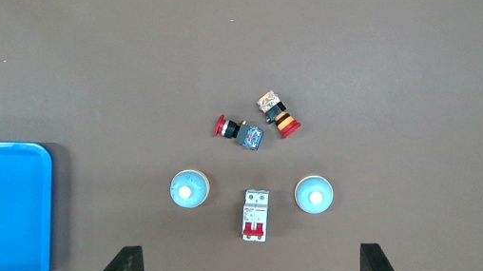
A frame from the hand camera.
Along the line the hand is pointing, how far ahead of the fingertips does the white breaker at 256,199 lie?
Approximately 16.2 in.
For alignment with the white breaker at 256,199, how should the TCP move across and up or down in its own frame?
Left by 0.7 in / down by 4.7 in.
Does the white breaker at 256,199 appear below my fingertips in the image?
No.
